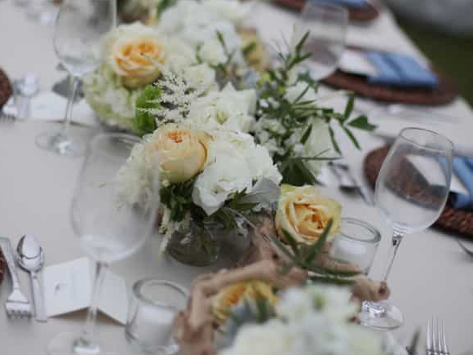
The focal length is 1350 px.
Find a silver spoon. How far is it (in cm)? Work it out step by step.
Pixel: (33, 267)
Opposite edges: (26, 233), (42, 321)
Size in the image = sqrt((42 - 26)**2 + (321 - 233)**2) = 89 px
Actual size ~ 9.1 cm
Distance = focal length * actual size / size in the image = 1350 * 9.1 / 89 = 138.0 cm
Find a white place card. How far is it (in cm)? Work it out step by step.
Pixel: (80, 290)
Opposite edges: (42, 279), (127, 300)
Size in the image = sqrt((127 - 42)**2 + (300 - 279)**2) = 88 px
Actual size ~ 8.8 cm
Distance = focal length * actual size / size in the image = 1350 * 8.8 / 88 = 135.0 cm
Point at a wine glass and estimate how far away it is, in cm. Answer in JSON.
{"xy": [105, 238], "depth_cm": 120.5}
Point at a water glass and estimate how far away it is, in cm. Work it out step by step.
Pixel: (408, 200)
Opposite edges: (377, 327), (426, 130)
Size in the image = sqrt((426 - 377)**2 + (327 - 130)**2) = 203 px
Actual size ~ 21.5 cm
Distance = focal length * actual size / size in the image = 1350 * 21.5 / 203 = 143.0 cm
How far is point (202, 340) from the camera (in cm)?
118.3
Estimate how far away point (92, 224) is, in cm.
120.5
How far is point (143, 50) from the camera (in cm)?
161.2
